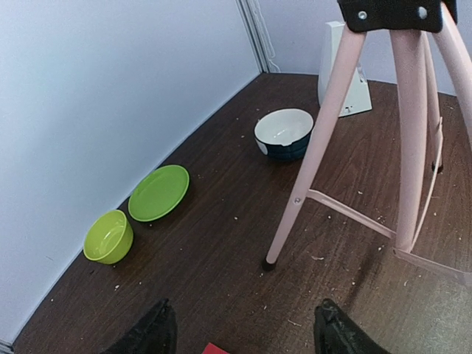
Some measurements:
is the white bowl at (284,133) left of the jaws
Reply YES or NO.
NO.
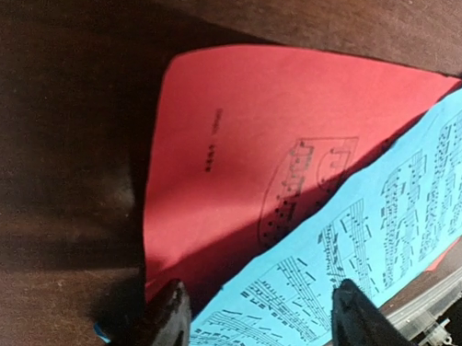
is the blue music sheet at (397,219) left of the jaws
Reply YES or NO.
NO.
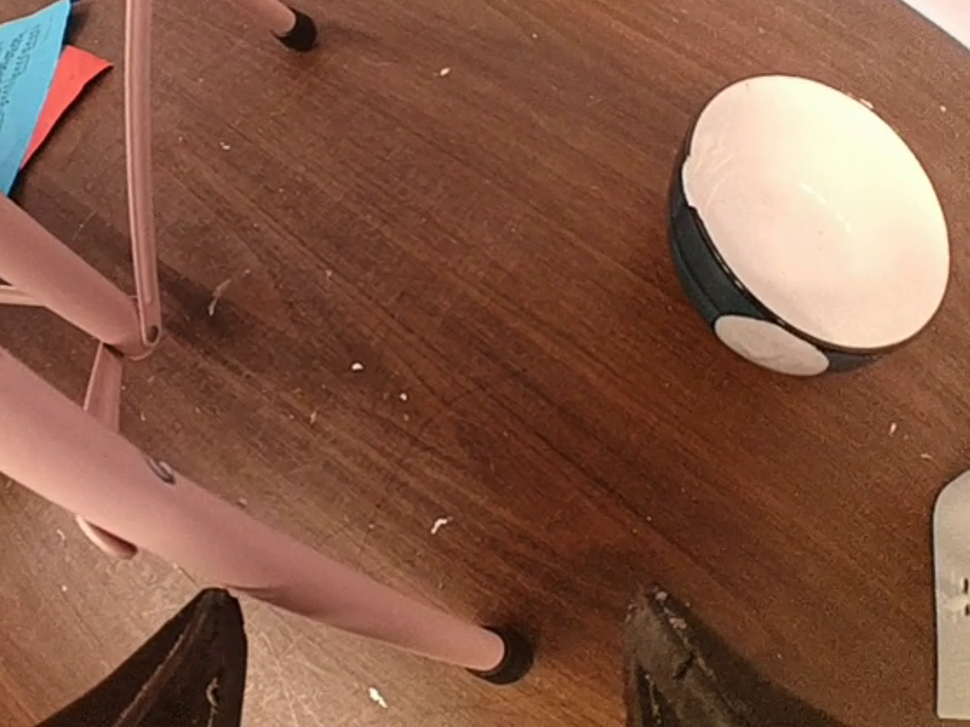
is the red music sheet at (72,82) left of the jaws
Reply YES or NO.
YES.
